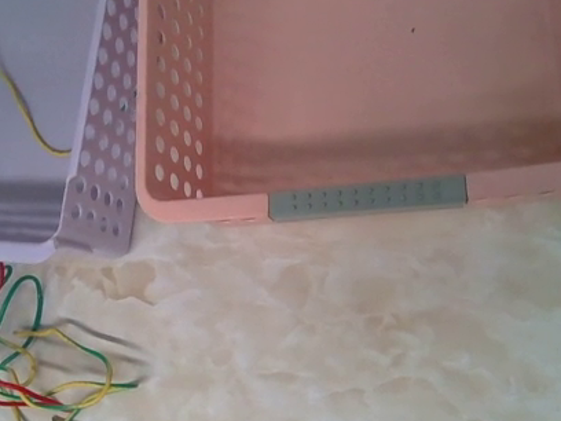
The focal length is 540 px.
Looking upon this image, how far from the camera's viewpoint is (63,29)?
15.51 inches

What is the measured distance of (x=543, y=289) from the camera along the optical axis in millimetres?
281

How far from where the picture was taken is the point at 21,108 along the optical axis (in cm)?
38.7

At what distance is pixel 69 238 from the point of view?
0.883 feet

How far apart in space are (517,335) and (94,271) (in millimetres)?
249

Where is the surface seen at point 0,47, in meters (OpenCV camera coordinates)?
(-0.215, -0.126, 0.405)

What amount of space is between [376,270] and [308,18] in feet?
0.52

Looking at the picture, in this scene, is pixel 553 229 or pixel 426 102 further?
pixel 426 102

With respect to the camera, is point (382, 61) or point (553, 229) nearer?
point (553, 229)

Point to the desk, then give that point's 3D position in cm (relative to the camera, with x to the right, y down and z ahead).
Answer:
(396,339), at (6.1, 6.9, 29.0)

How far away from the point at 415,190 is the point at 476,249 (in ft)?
0.29

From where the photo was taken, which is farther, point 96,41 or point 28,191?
point 28,191

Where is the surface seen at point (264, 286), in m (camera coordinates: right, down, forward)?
(-0.010, 0.045, 0.314)

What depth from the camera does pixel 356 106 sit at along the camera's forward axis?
0.33 metres

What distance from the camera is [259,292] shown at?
31.3 centimetres

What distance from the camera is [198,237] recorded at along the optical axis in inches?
13.01

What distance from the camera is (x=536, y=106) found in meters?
0.30
